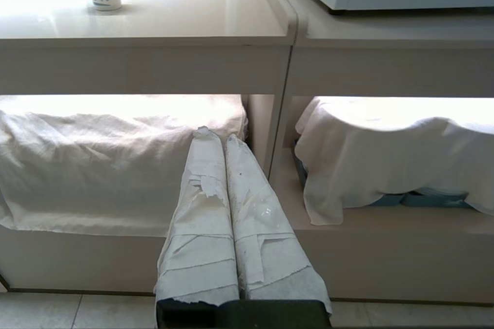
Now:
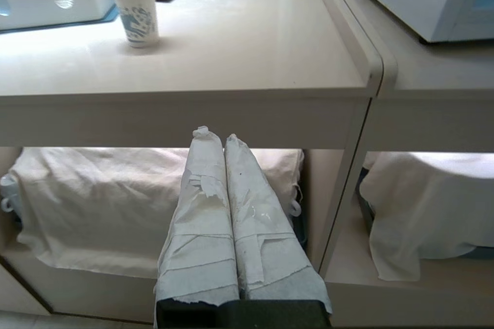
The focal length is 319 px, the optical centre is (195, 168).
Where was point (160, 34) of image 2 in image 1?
[122, 0]
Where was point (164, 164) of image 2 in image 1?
[124, 129]
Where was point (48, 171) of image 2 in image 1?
[10, 136]
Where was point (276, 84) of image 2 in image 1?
[219, 33]
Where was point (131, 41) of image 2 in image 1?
[96, 4]
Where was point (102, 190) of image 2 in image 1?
[65, 153]
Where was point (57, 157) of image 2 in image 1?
[20, 123]
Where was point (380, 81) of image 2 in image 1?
[295, 31]
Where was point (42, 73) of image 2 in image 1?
[14, 25]
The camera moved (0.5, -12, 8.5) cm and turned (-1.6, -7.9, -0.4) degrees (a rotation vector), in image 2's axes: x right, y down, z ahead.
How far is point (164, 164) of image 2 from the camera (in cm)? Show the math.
In image 1: (124, 129)
Lens distortion: small
With the camera's turn undone = (124, 129) rotated by (1.6, 7.9, 0.4) degrees = (169, 120)
Shift in y = 120 − 164 = -44 px
Pixels from centre = 120 − 168 = -48 px
Depth = (focal length × move down − pixels from centre × move ahead) / shift = (319 × (-12) − (-48) × 8.5) / (-44) = (-3828 − (-408)) / (-44) = -3420 / (-44) = 77.7 cm
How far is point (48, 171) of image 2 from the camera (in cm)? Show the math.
In image 1: (10, 136)
Lens distortion: small
With the camera's turn undone = (10, 136) rotated by (1.6, 7.9, 0.4) degrees = (65, 128)
Shift in y = 128 − 171 = -43 px
Pixels from centre = 128 − 168 = -40 px
Depth = (focal length × move down − pixels from centre × move ahead) / shift = (319 × (-12) − (-40) × 8.5) / (-43) = (-3828 − (-340)) / (-43) = -3488 / (-43) = 81.1 cm
